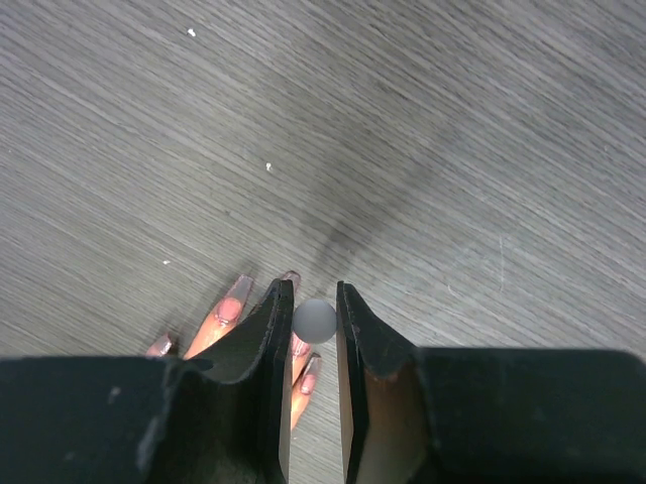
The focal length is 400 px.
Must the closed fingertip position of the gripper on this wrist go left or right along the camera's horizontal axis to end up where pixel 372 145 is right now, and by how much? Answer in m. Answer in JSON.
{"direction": "right", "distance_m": 0.022}

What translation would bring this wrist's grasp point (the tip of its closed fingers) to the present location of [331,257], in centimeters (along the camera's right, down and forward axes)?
(0.7, -1.2, 2.6)

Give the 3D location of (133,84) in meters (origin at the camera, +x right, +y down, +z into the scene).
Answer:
(-0.076, -0.064, 0.157)

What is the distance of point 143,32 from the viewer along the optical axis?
14.8 centimetres

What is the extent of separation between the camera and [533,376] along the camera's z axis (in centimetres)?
3.3

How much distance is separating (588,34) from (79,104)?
0.192m

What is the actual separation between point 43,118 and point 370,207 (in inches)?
5.74

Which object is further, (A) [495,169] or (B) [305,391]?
(B) [305,391]

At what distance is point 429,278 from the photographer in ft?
0.563

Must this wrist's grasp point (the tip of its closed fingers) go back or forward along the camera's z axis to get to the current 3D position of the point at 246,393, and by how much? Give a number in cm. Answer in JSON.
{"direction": "back", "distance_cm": 9.8}

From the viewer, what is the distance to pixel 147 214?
0.181 meters

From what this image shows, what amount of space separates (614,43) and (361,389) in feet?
0.455

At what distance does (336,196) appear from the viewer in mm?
163

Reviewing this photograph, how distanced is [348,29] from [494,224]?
91mm

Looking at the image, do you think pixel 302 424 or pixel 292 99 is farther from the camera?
pixel 302 424

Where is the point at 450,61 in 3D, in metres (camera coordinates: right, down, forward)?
(0.044, -0.063, 0.136)

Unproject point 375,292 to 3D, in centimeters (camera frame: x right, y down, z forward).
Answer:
(2.3, 2.2, 17.9)

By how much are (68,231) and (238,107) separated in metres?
0.111

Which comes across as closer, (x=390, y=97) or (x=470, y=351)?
(x=470, y=351)

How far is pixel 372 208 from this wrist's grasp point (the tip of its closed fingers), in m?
0.043

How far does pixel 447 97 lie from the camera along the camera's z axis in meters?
0.141

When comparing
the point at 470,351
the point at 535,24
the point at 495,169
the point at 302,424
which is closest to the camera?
the point at 470,351

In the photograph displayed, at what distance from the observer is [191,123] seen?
0.160m

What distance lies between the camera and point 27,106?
0.552ft

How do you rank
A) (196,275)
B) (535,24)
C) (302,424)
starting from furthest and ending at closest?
1. (302,424)
2. (196,275)
3. (535,24)

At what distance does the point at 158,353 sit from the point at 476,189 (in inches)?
6.55

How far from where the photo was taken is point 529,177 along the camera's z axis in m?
0.147
